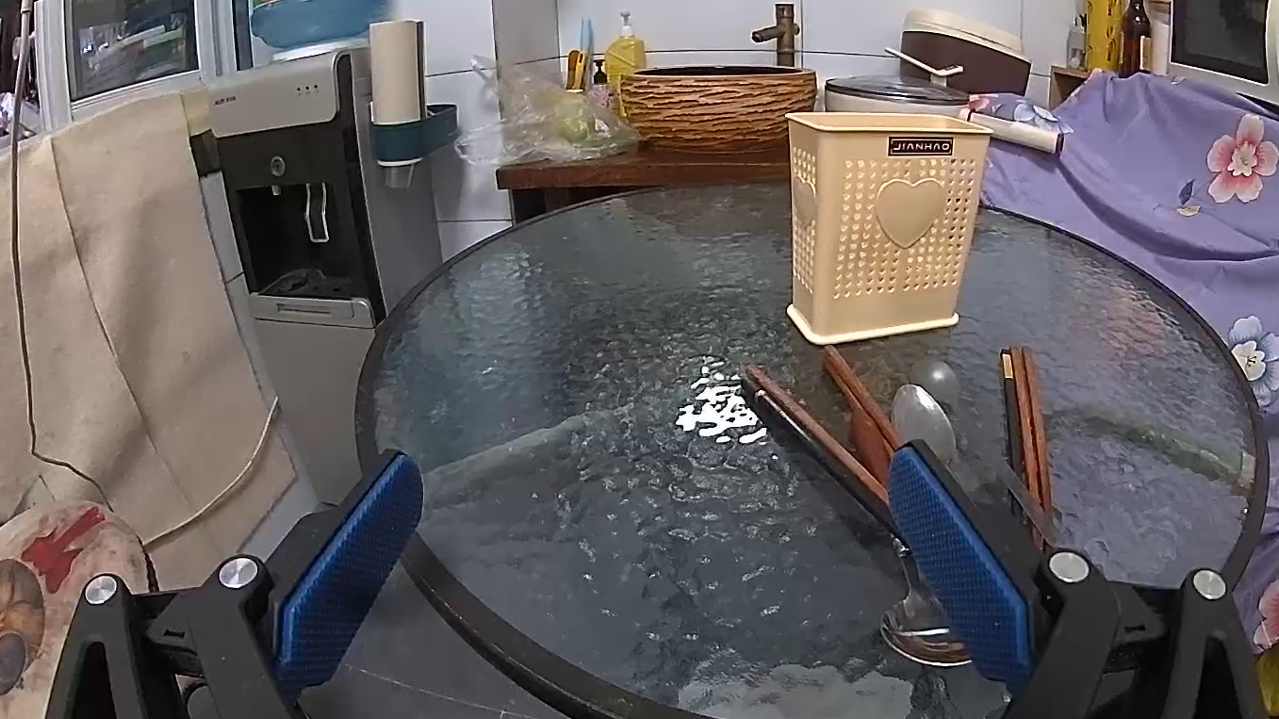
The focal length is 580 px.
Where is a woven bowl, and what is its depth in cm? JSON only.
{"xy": [687, 106], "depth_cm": 96.8}
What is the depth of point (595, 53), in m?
1.342
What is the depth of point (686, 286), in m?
0.516
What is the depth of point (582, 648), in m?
0.196
